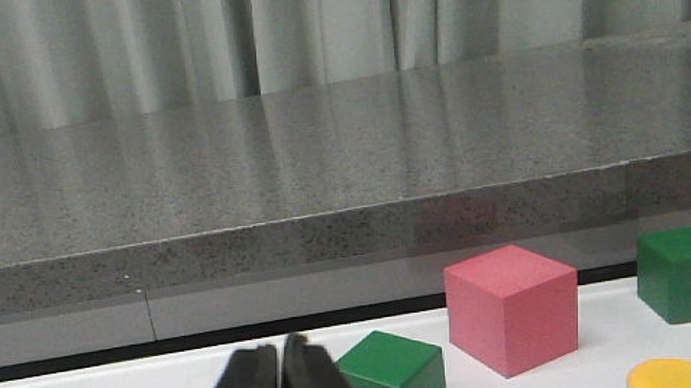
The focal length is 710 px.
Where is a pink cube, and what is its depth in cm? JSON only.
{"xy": [513, 310], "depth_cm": 45.2}
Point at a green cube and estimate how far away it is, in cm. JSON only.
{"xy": [394, 372], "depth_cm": 40.5}
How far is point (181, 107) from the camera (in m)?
1.160
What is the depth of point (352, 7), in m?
1.110
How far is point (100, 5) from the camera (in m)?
1.122
